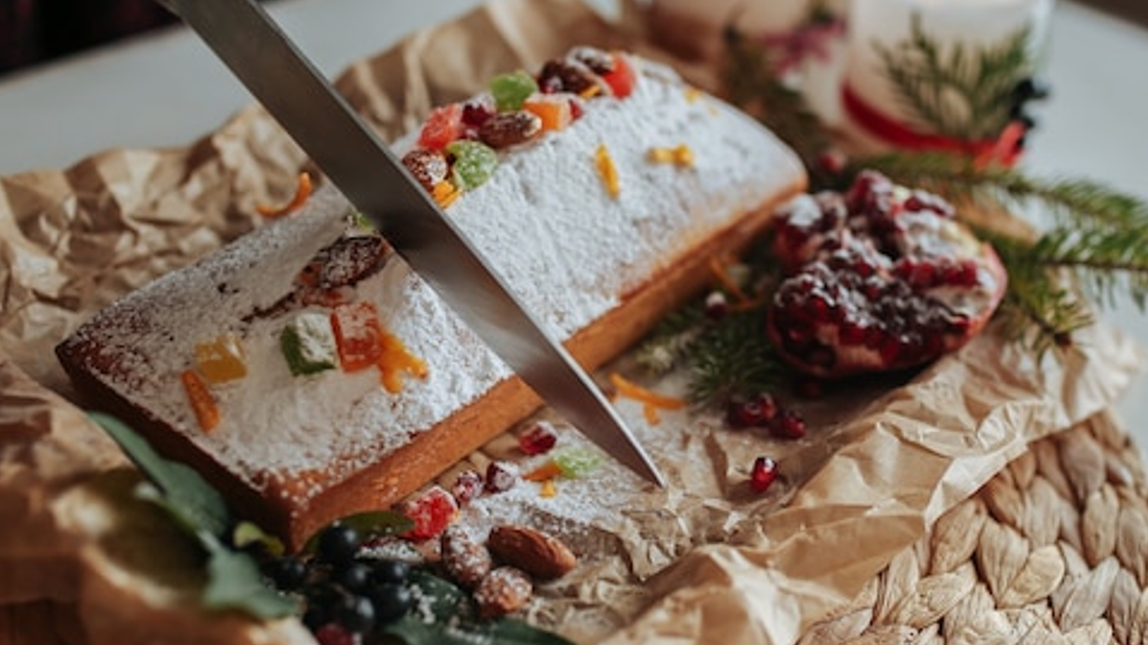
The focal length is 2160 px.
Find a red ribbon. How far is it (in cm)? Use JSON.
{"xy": [933, 140], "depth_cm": 76.1}
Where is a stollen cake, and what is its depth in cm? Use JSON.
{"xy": [382, 344], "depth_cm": 59.5}
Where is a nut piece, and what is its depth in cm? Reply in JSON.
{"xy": [530, 552], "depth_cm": 57.7}
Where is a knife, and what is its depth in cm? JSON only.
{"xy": [360, 161], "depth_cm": 58.3}
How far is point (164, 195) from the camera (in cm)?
69.0
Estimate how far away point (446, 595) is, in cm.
55.9
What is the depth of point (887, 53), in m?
0.754
